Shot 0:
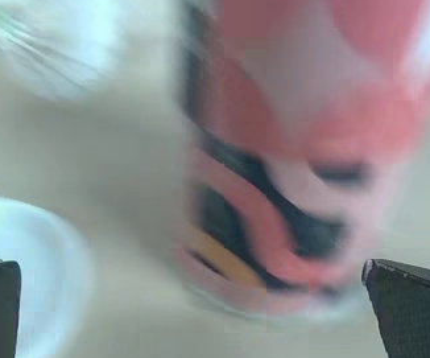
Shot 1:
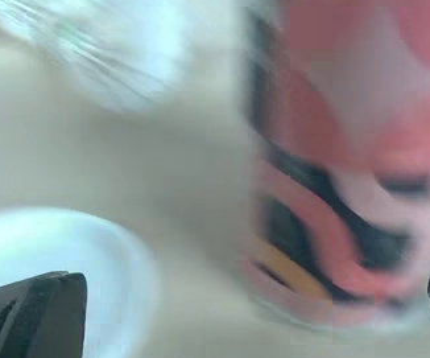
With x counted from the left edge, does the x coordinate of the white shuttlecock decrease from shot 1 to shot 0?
Yes.

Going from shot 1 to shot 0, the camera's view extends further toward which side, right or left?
Right.

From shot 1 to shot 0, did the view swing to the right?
Yes.

